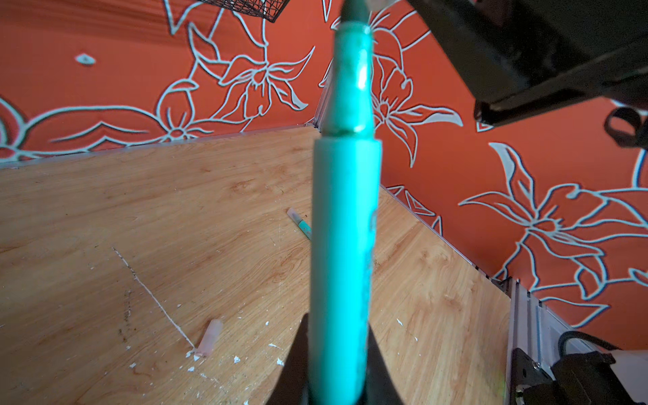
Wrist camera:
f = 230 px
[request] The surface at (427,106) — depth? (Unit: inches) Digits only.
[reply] 24.1
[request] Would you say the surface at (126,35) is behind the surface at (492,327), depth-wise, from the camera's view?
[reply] no
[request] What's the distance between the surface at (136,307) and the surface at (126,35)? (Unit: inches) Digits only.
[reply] 14.8
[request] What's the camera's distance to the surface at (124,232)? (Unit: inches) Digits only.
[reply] 12.6
